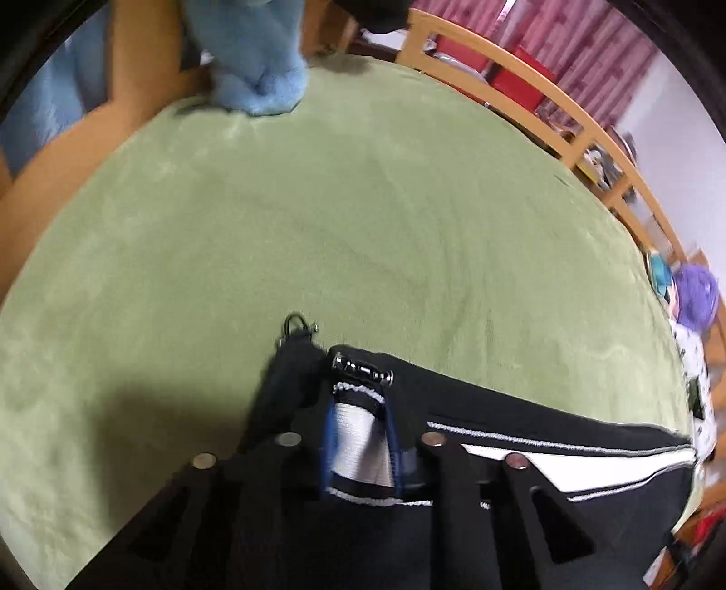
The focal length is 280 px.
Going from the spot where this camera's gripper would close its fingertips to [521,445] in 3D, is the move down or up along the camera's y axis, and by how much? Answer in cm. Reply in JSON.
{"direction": "down", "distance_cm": 4.6}

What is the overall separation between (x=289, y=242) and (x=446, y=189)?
0.207m

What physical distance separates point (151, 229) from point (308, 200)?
0.124 metres

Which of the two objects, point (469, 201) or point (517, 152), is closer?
point (469, 201)

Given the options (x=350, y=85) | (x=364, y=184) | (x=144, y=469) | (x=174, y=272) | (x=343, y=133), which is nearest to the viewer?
(x=144, y=469)

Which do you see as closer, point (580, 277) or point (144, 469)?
point (144, 469)

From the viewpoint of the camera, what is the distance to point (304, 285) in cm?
16.9

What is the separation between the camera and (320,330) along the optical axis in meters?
0.158

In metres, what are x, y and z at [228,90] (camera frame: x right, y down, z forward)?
(-0.163, -0.282, 0.237)

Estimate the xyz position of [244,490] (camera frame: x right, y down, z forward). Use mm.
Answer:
(-29, 45, 58)

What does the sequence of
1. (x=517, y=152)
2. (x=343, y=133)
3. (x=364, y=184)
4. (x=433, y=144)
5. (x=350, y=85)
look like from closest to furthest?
(x=364, y=184), (x=343, y=133), (x=433, y=144), (x=350, y=85), (x=517, y=152)

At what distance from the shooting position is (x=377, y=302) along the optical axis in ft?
0.592

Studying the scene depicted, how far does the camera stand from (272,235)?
0.180 meters

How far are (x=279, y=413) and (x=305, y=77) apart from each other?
0.410 m

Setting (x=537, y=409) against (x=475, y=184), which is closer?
(x=537, y=409)

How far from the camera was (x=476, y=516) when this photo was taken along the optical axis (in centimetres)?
4.9

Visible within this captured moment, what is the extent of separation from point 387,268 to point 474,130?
53.6 cm

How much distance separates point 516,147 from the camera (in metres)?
0.540

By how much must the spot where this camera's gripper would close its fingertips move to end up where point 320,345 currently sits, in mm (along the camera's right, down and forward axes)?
(-20, -18, 24)

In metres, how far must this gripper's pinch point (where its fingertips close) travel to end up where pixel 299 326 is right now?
0.050

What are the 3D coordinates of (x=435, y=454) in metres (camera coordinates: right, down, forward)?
(0.023, 0.042, 0.075)

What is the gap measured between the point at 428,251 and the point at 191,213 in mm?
188

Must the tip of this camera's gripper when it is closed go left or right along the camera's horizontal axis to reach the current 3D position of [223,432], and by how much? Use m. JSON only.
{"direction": "left", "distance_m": 0.064}

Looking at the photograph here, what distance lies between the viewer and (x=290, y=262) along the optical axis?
6.85 inches

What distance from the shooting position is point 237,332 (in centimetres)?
14.1

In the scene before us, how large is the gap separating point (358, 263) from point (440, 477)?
15.2 centimetres

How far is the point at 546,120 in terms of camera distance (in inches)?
48.31
